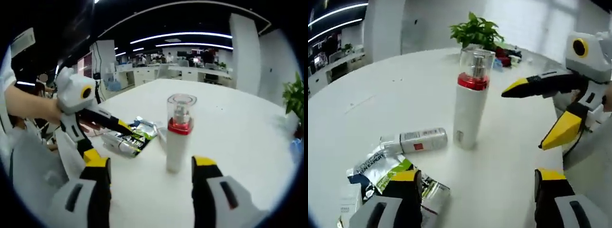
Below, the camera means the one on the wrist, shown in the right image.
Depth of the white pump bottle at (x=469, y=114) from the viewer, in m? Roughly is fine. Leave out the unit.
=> 0.18
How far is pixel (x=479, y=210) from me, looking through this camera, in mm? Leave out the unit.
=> 135
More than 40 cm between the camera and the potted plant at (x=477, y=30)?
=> yes
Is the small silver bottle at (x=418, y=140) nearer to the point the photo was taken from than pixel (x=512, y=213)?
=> no
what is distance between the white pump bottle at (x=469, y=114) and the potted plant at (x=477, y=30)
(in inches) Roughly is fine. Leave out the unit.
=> 33
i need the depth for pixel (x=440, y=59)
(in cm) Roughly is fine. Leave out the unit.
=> 80
